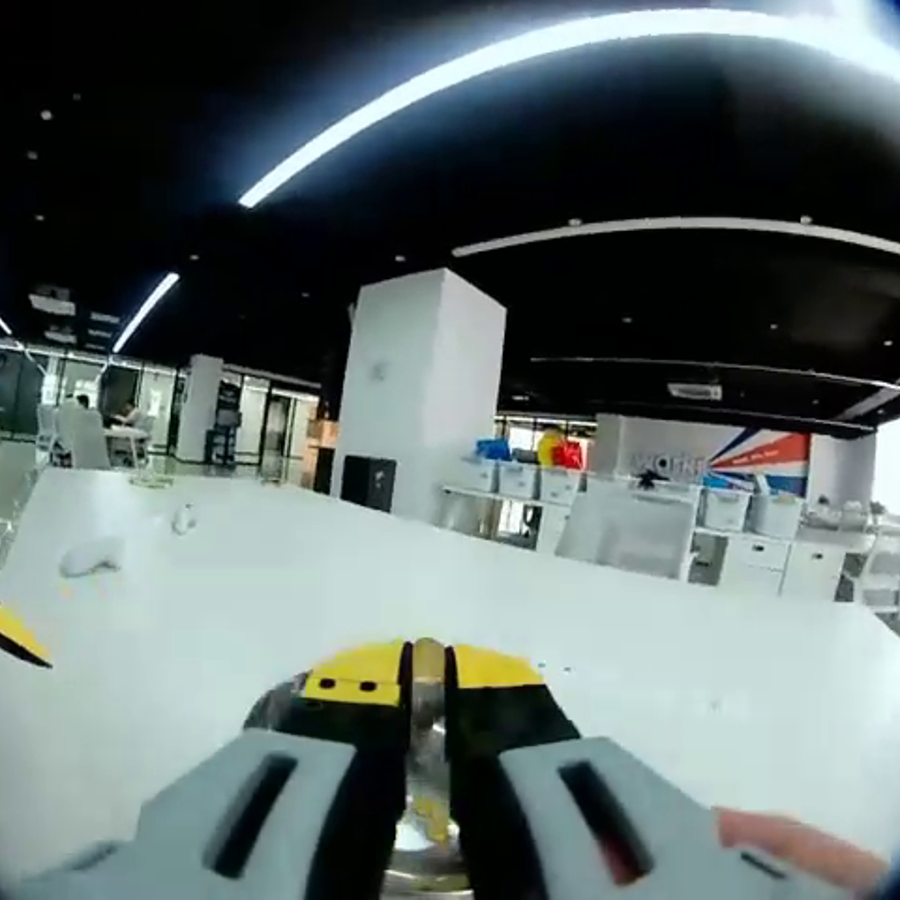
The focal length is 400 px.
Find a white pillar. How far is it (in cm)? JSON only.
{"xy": [424, 347], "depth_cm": 308.1}
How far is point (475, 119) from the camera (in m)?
1.586
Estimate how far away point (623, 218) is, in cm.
216.4
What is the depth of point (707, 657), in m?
0.417
